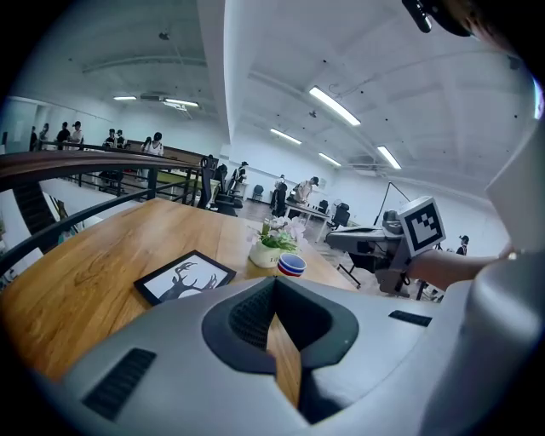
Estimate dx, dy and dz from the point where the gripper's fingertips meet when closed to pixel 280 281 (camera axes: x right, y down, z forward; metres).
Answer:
(-0.002, -0.001, -0.013)

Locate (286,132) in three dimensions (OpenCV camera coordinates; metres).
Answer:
(0.567, -3.455, 4.761)

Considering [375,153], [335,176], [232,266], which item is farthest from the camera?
[335,176]

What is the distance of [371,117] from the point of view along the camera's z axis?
2390 mm

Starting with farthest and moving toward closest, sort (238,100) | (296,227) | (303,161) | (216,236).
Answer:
(303,161) > (238,100) > (216,236) > (296,227)

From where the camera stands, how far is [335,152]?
17.055 feet

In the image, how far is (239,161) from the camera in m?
5.09

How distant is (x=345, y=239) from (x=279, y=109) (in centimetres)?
461.6

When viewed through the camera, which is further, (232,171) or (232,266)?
(232,171)

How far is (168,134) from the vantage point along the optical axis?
12.263 ft

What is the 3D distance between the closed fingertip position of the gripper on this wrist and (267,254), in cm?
31.8

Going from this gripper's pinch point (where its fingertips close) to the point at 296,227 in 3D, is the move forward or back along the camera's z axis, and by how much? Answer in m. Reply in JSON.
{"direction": "forward", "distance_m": 0.309}

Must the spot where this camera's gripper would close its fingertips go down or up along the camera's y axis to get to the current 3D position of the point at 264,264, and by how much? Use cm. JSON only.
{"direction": "down", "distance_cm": 11.3}

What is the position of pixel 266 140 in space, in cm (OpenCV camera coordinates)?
(-25.5, -332.4, 515.4)

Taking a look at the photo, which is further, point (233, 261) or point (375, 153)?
point (375, 153)

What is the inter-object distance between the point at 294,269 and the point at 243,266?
0.18m

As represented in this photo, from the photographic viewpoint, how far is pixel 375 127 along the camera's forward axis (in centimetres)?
263.1

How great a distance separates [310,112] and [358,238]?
342.9cm

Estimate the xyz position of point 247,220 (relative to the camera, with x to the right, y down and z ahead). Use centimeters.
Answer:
(-16.9, 3.3, 84.4)

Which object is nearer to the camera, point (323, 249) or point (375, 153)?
point (323, 249)

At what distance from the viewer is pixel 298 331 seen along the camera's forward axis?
75 millimetres

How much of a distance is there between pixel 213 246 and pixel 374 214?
5.97m

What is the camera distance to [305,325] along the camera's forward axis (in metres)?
0.07

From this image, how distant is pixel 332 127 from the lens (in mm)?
3466

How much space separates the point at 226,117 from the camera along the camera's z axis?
89.80 inches

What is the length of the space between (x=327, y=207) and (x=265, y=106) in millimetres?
5185

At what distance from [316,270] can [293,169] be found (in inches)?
229.10
